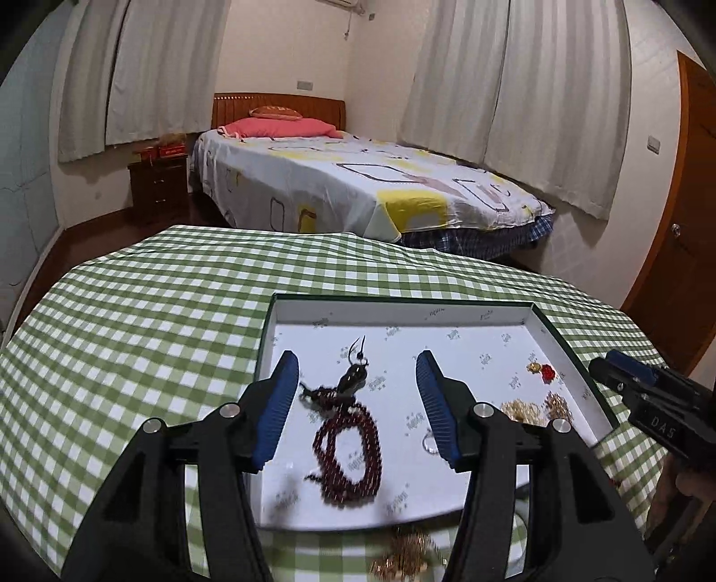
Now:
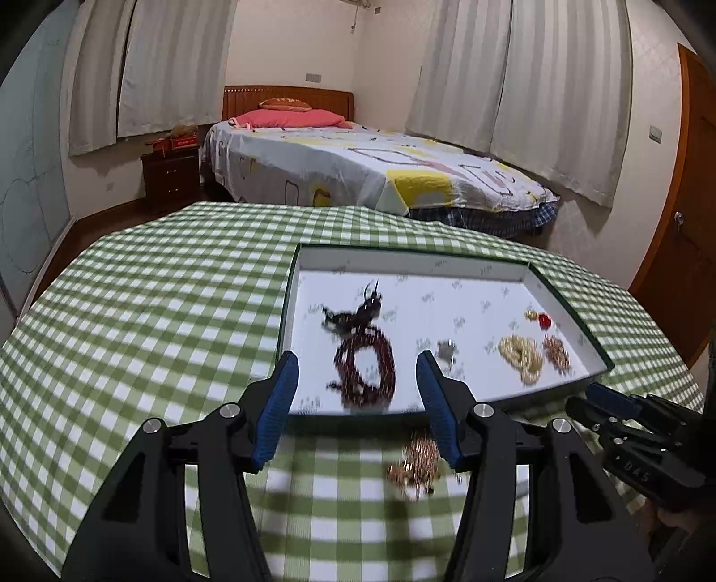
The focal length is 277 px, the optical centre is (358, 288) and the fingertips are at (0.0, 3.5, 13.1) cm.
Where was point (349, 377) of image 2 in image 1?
[330, 468]
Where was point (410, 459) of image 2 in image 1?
[396, 554]
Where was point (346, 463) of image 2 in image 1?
[327, 559]
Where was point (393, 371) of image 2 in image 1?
[379, 461]
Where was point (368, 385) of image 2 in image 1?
[351, 479]
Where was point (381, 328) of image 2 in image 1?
[366, 405]
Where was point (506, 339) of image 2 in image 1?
[507, 404]
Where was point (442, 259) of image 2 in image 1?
[439, 307]
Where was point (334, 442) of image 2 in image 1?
[314, 538]
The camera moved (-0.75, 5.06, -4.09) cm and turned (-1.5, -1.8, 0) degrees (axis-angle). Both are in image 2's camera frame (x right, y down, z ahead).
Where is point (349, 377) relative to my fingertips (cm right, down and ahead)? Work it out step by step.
Same point in image 1: (330, 468)
Lens distortion: too large to triangulate
Depth by eye ~ 19.6 cm
Right of the camera ~ -0.6 cm
Down from the camera ~ 6.5 cm
Offset = (right, down, depth) - fingertips = (-0.6, 6.5, 19.6) - (0.0, 3.5, 13.1) = (-0.6, 3.0, 6.5) cm
Would the fingertips close on that exact spot? no
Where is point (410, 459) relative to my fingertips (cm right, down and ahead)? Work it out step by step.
Same point in image 1: (396, 554)
Lens distortion: too large to triangulate
Depth by eye ~ 15.4 cm
Right of the camera ~ 3.5 cm
Down from the camera ~ 11.2 cm
Offset = (right, down, depth) - fingertips = (3.5, 11.2, 15.4) - (0.0, 3.5, 13.1) = (3.5, 7.7, 2.3) cm
Would the fingertips close on that exact spot? no
